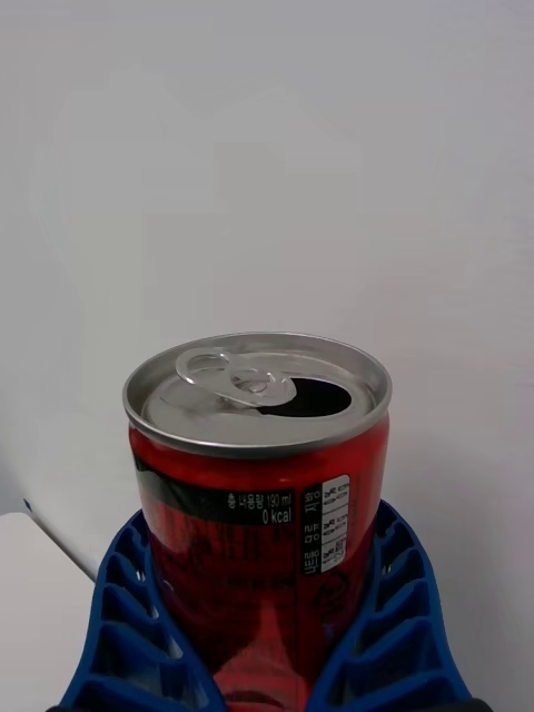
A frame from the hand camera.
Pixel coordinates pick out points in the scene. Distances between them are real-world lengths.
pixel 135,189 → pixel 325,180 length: 12.8 centimeters
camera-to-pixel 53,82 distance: 26.7 centimeters
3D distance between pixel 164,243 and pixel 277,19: 12.1 centimeters
